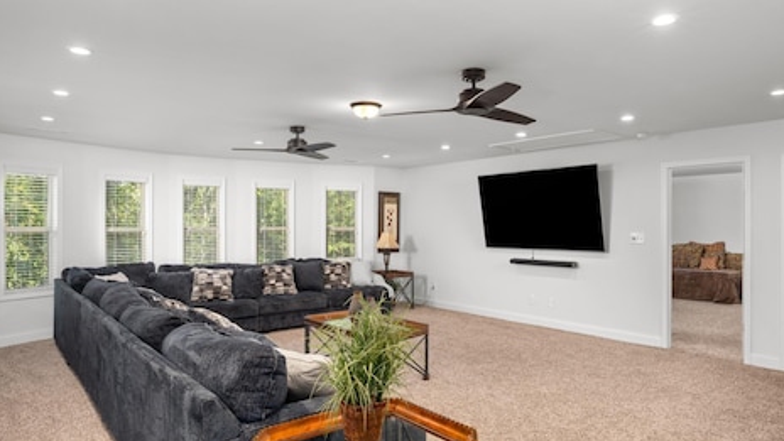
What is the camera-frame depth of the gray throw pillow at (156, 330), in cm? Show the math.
Opposite edges: (122, 313), (161, 345)
Actual span across the view ≈ 27.6 cm
Apparent span = √((161 - 122)² + (345 - 313)²) = 50 px
Focal length ≈ 530 px
Distance from the camera = focal length × actual span / apparent span = 530 × 27.6 / 50 = 292.6 cm
